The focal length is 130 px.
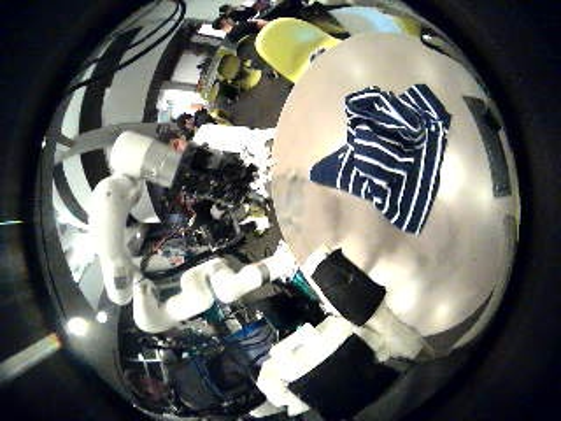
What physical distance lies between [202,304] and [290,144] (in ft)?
2.010

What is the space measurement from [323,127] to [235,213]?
1.088ft

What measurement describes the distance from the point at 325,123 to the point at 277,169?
9.19 inches

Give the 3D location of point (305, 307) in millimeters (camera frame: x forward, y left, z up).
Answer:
(442, -120, -403)

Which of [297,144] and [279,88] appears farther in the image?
[279,88]

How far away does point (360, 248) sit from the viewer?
281 mm

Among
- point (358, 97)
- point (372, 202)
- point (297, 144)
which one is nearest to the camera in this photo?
point (358, 97)

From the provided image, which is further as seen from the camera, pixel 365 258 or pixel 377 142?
pixel 365 258

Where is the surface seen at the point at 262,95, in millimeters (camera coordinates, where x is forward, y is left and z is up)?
(1832, 237, 1913)

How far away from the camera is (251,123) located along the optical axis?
212.0 cm

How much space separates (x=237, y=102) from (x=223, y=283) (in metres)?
3.562

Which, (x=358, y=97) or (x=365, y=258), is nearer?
(x=358, y=97)

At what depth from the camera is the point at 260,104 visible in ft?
6.166

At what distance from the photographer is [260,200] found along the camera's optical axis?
1.649m

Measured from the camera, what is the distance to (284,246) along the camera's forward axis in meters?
0.565

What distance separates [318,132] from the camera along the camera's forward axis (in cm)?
34.4

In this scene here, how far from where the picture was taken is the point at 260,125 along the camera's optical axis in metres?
1.924

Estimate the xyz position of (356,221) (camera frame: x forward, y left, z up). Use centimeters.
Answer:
(28.8, -19.5, -3.5)

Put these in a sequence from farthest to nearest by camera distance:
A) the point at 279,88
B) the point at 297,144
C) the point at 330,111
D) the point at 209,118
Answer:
1. the point at 279,88
2. the point at 209,118
3. the point at 297,144
4. the point at 330,111

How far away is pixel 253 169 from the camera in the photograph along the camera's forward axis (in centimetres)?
26.3

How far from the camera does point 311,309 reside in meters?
0.439

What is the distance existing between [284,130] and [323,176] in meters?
0.265

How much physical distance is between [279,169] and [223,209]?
0.288 metres
